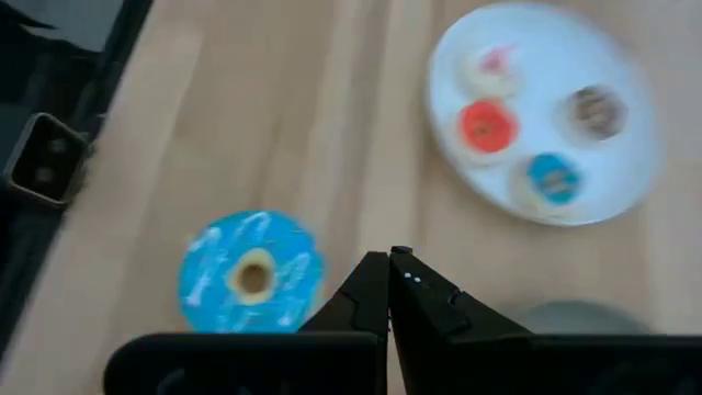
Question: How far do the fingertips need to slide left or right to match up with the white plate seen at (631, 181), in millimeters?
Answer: right 213 millimeters

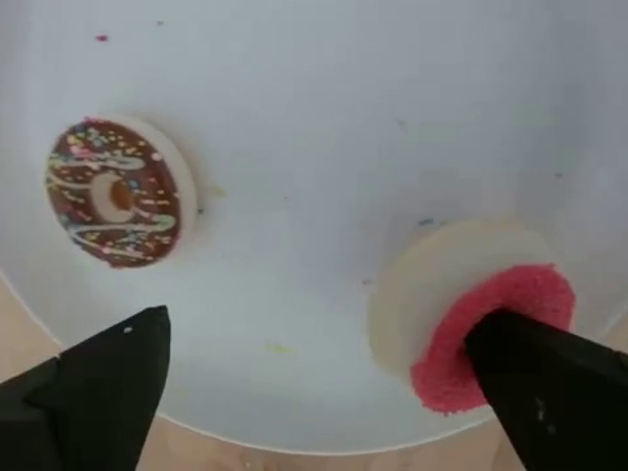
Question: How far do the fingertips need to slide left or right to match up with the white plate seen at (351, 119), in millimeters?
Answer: right 11 millimeters

